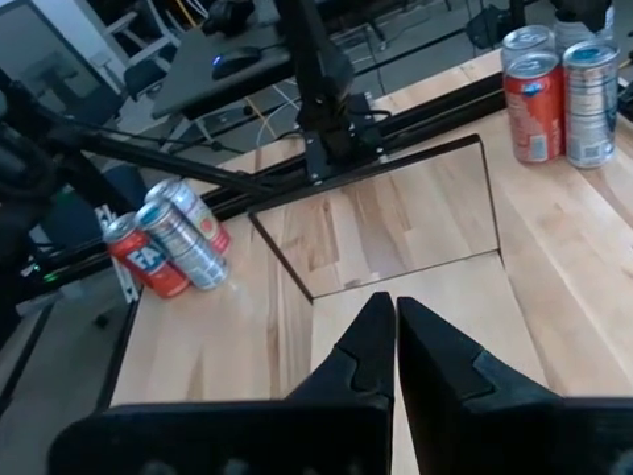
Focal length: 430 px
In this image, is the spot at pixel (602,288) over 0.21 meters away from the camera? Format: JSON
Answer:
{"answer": true}
